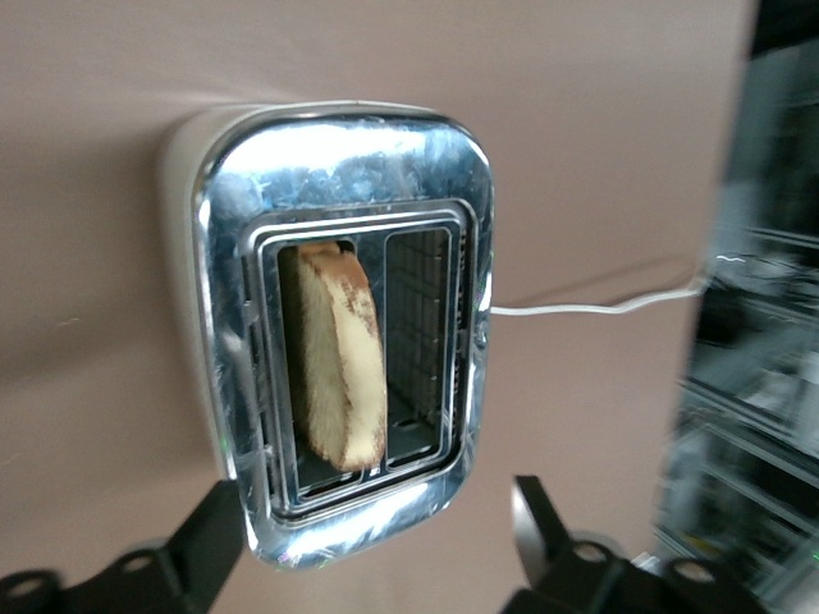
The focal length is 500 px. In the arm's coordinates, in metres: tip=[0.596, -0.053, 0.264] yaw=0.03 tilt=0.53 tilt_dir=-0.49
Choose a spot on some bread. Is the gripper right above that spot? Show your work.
Bread: pixel (335, 360)
Going straight down, the gripper lands at: (312, 389)
Gap right in the image ~ 0.007 m
Gap up in the image ~ 0.021 m
Image right, in the arm's axes = (cos(yaw), sin(yaw)) = (cos(0.03), sin(0.03)) = (1.000, 0.030)
Image up, in the arm's axes = (-sin(yaw), cos(yaw)) = (-0.030, 1.000)
Move = gap right * image right + gap up * image up = 0.007 * (1.000, 0.030) + 0.021 * (-0.030, 1.000) = (0.006, 0.021) m
New position = tip + move = (0.596, -0.053) + (0.006, 0.021) = (0.602, -0.032) m
Length of the move = sqrt(0.006**2 + 0.021**2) = 0.022 m
Lined up (within 0.02 m)? 0.022 >= 0.02, so no
